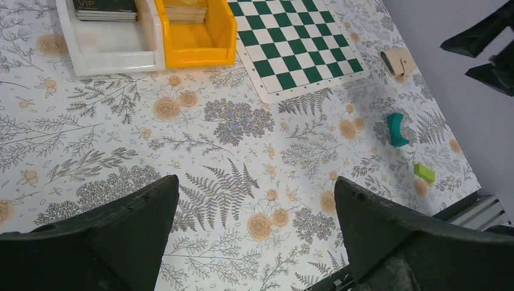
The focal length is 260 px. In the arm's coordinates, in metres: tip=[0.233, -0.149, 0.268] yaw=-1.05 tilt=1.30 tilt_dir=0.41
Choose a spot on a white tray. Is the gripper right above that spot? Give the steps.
White tray: pixel (100, 46)
Going straight down, the gripper lands at: (186, 227)
Error right in the image ≈ -0.161 m
Error up in the image ≈ 0.260 m
Image right, in the arm's axes = (cos(yaw), sin(yaw)) = (cos(-1.05), sin(-1.05)) = (0.498, -0.867)
Image up, in the arm's axes = (-sin(yaw), cos(yaw)) = (0.867, 0.498)
Move = error right · image right + error up · image up = -0.161 · (0.498, -0.867) + 0.260 · (0.867, 0.498) = (0.145, 0.269) m
Target = tip + move = (0.233, -0.149) + (0.145, 0.269) = (0.378, 0.120) m
Length of the move = √(0.145² + 0.269²) = 0.306 m
Lined up (within 0.02 m)? 0.306 ≥ 0.02, so no
